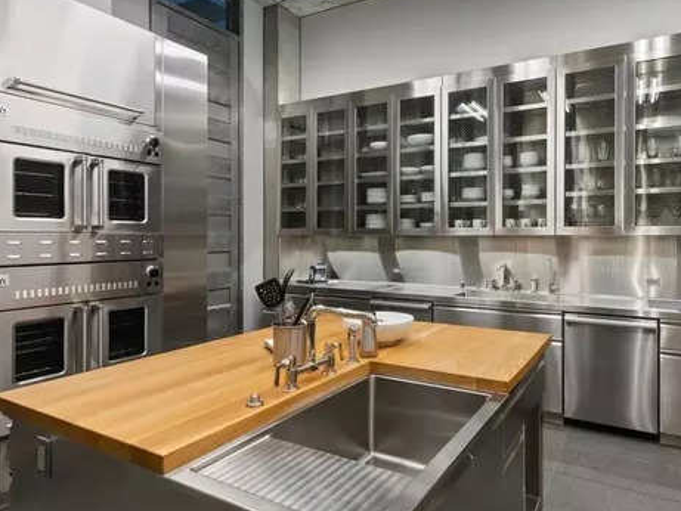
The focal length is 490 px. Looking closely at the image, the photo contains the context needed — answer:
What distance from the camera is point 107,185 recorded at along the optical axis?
2.89 meters

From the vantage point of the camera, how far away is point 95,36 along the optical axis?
2826 mm

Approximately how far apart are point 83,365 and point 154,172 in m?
1.18

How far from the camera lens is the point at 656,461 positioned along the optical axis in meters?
2.68

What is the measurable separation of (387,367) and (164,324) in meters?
2.05

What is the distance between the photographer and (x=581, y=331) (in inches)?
122

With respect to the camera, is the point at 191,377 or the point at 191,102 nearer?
the point at 191,377

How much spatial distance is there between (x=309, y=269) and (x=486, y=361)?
359 cm

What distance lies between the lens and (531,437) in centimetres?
198

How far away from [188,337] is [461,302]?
194cm

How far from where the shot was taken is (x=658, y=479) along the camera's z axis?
2.49 meters

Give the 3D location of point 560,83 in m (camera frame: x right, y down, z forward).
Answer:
(1.59, -1.24, 3.32)

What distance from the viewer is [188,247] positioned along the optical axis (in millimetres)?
3402

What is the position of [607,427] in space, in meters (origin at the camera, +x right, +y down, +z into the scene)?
(1.80, 1.15, 3.11)

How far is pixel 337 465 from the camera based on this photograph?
49.9 inches

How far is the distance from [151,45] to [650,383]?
3720 mm

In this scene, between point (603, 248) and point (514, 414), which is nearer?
point (514, 414)

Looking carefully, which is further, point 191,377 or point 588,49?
point 588,49

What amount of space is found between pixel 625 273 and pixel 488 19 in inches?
94.3

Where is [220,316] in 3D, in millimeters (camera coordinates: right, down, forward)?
(-1077, 561, 4704)

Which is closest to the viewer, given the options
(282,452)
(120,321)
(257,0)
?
(282,452)

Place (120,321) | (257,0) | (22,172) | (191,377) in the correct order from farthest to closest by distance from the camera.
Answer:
(257,0) > (120,321) > (22,172) > (191,377)

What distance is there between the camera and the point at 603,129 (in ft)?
10.6
